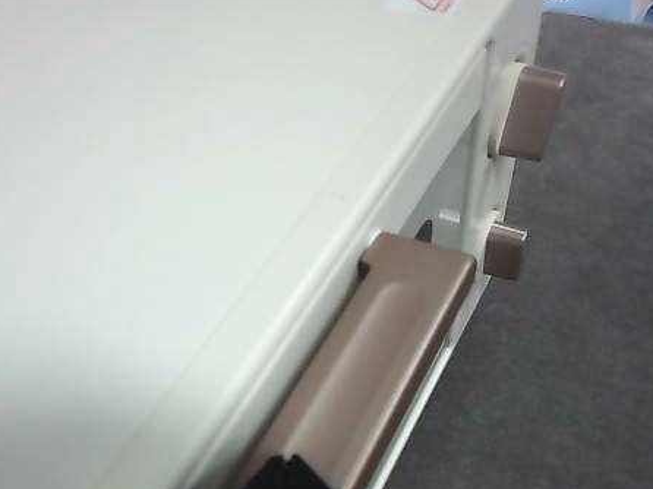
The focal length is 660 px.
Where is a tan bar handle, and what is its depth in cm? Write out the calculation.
Position in the image: (343, 410)
Edges: (317, 352), (409, 401)
Span in the image = √((409 - 317)² + (401 - 352)²) = 104 px
Physical span ≈ 2.5 cm
Distance = focal length × physical span / span in the image = 660 × 2.5 / 104 = 15.9 cm
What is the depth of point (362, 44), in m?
0.206
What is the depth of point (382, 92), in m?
0.193
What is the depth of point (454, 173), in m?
0.240
